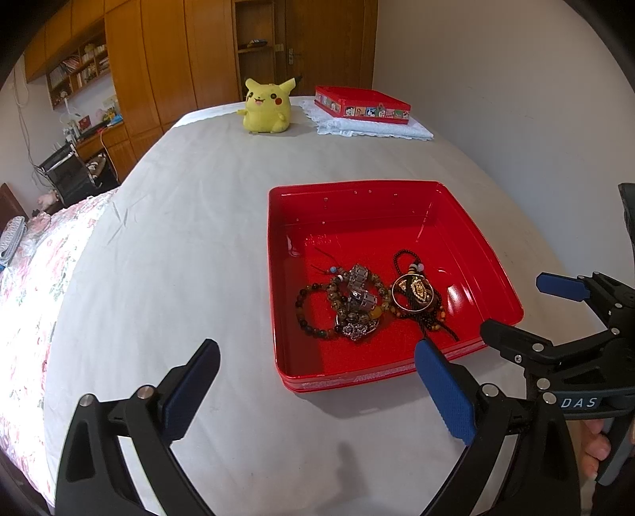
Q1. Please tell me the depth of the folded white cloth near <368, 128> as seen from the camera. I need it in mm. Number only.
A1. 567

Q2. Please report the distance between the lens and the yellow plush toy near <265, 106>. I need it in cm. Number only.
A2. 48.9

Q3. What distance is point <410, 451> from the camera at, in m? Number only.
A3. 0.171

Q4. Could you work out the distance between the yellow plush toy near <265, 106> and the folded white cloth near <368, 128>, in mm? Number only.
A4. 277

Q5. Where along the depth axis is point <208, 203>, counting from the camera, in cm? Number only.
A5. 38.0

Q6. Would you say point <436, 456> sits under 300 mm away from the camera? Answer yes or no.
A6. yes

